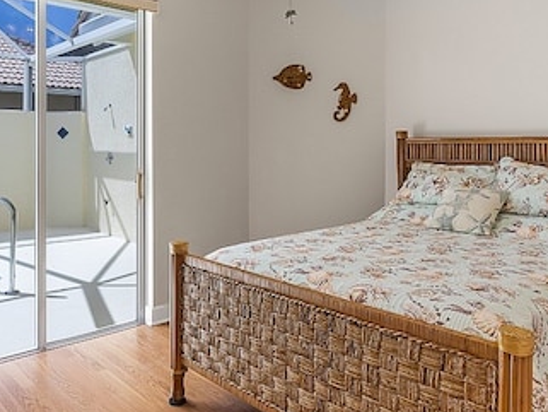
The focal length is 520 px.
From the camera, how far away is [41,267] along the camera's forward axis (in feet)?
10.4

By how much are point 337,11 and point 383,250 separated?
2.30 metres

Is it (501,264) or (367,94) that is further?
(367,94)

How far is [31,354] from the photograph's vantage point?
3166 millimetres

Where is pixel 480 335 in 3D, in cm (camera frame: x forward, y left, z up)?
(164, -61, -37)

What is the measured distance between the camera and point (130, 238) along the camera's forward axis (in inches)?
149

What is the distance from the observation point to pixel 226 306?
94.6 inches

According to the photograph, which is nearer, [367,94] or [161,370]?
[161,370]

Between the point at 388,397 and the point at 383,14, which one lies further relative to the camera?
the point at 383,14

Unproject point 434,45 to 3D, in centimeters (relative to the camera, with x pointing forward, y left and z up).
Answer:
(379, -118, 119)

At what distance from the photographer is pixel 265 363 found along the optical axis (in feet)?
7.41

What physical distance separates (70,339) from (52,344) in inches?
4.9

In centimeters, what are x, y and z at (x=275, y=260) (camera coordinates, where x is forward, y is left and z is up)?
(235, 0, -23)

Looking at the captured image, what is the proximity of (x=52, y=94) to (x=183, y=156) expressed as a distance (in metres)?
1.02

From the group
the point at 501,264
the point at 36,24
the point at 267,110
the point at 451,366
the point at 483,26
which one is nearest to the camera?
the point at 451,366

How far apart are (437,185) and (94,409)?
231 cm

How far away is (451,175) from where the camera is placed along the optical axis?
337 centimetres

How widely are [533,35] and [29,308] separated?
143 inches

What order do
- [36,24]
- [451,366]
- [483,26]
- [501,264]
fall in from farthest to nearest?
[483,26] > [36,24] > [501,264] > [451,366]

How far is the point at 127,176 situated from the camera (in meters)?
3.68

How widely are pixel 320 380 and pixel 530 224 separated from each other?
63.2 inches

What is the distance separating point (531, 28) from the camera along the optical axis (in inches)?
131

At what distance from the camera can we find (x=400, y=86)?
4006 millimetres
